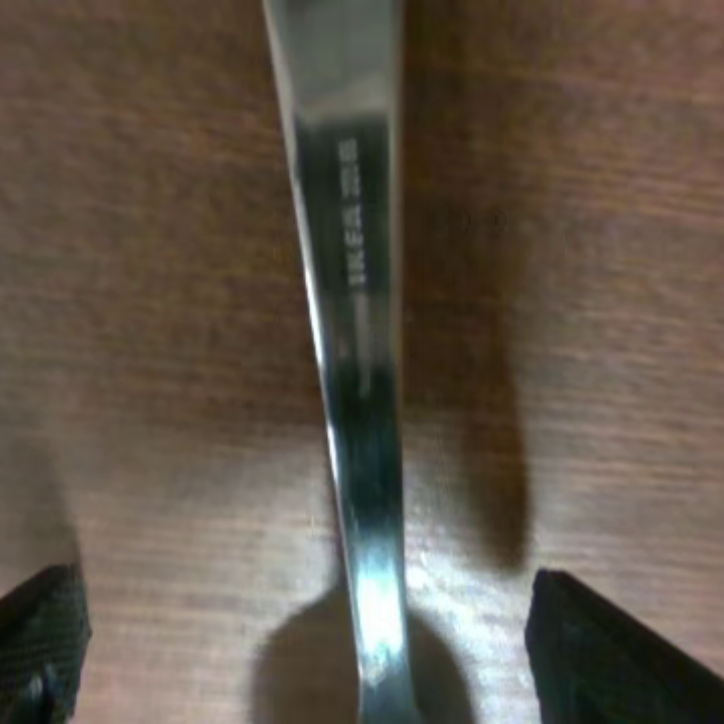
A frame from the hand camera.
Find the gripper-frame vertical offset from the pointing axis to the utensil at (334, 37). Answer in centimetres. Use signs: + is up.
7
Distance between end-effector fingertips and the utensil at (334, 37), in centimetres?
8
